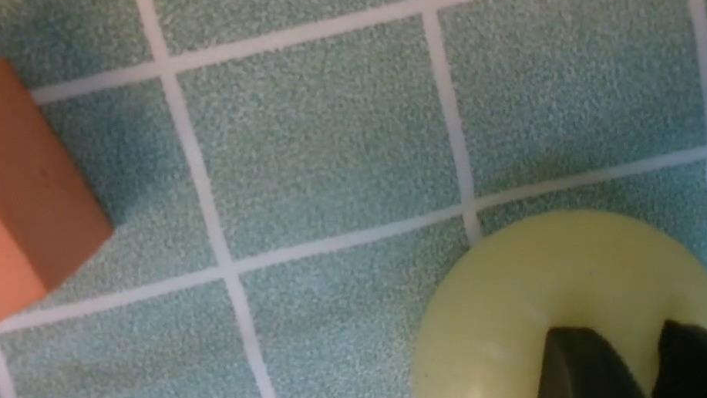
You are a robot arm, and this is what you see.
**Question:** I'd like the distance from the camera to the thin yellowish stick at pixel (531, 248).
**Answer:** This image doesn't seem to have a thin yellowish stick in it.

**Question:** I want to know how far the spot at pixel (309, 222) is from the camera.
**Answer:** 13.3 cm

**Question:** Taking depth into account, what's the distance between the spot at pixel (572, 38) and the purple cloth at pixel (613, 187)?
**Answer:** This photo doesn't show any purple cloth.

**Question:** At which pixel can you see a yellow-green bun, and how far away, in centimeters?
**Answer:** (520, 322), 11.1 cm

